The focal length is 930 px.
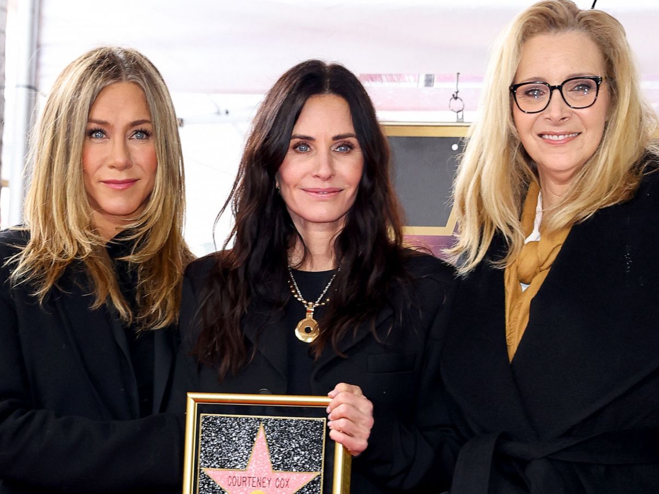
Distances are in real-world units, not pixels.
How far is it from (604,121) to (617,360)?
2.38 ft

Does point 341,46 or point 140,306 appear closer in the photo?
point 140,306

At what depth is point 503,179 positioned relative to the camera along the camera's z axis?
117 inches

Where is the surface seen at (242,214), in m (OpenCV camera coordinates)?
(-0.29, -0.11, 3.06)

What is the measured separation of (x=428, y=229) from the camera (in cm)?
385

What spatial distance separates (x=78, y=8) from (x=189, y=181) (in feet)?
2.82

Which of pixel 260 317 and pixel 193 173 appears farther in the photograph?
pixel 193 173

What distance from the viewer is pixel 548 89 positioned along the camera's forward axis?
9.16 feet

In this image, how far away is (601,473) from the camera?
8.32 feet

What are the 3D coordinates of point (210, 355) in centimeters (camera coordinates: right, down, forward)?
(-36, 33, 280)

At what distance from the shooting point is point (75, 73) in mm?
2989

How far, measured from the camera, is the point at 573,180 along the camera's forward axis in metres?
2.83

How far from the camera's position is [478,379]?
8.91 feet

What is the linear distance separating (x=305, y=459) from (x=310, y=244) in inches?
33.7

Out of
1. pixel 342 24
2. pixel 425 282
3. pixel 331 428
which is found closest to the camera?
pixel 331 428

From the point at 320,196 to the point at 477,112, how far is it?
620 mm

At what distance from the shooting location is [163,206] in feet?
10.2

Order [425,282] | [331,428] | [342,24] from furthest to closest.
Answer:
[342,24]
[425,282]
[331,428]

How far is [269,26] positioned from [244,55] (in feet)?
0.52

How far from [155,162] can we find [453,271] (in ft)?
3.42

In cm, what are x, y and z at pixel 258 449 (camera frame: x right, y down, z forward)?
(-19, 53, 244)

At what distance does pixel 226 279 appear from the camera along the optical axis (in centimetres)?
295

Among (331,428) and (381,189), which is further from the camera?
(381,189)
